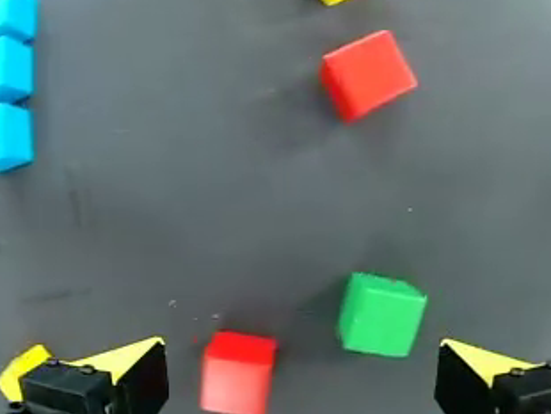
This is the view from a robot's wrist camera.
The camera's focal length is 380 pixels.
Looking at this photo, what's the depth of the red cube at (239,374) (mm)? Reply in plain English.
In camera coordinates, the red cube at (239,374) has a depth of 156 mm.
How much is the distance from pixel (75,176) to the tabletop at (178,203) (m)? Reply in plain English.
In the real scene, pixel (75,176) and the tabletop at (178,203) are separated by 0.063 m, point to point.
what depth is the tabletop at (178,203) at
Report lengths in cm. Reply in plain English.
The camera is separated from the tabletop at (178,203) by 18.2 cm.
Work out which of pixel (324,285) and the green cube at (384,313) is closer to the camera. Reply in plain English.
Of pixel (324,285) and the green cube at (384,313), the one in front from the camera's view is the green cube at (384,313).
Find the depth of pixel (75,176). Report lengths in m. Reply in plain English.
The distance from the camera to pixel (75,176) is 0.183 m.
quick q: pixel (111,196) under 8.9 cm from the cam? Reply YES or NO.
NO
